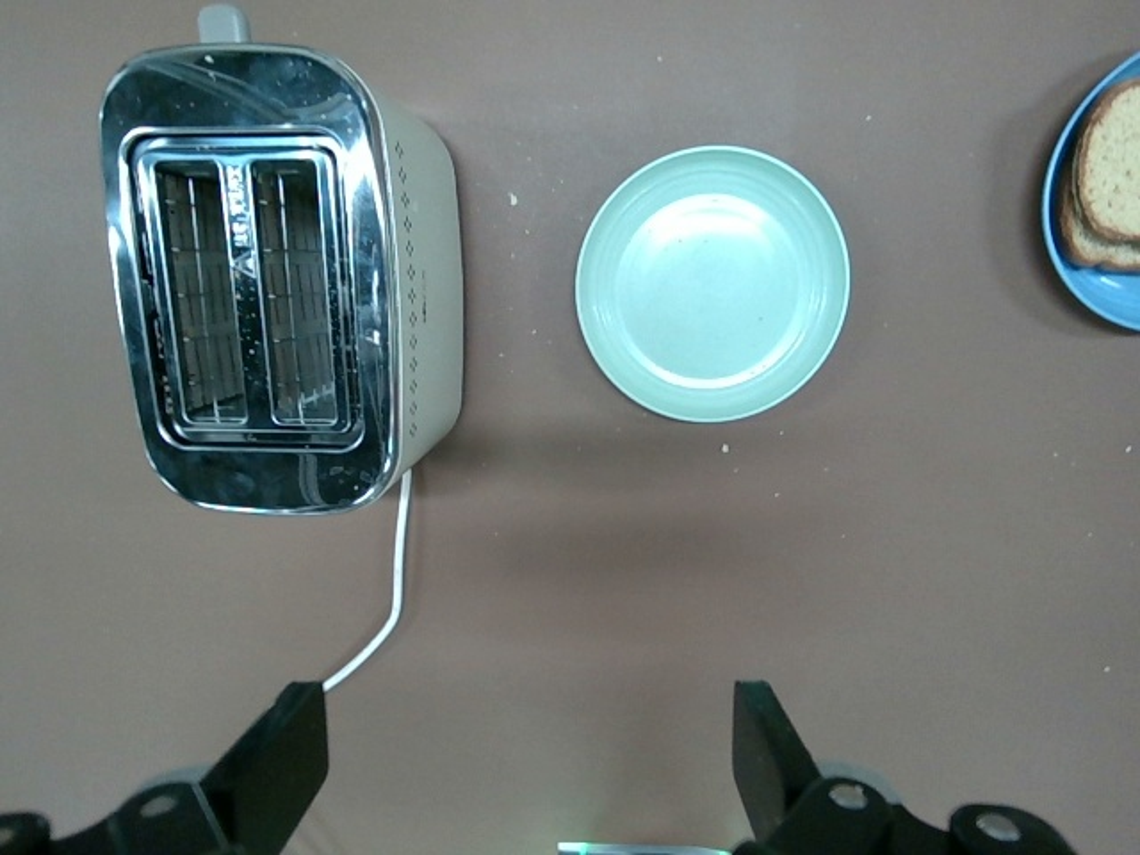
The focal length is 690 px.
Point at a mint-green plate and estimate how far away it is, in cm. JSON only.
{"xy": [713, 282], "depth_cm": 52.0}
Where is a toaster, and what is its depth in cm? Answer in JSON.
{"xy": [268, 303], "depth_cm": 37.3}
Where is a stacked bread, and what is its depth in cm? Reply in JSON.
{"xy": [1108, 180], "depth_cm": 46.3}
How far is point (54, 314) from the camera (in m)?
0.563
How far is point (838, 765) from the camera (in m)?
0.612
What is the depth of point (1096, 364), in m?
0.522
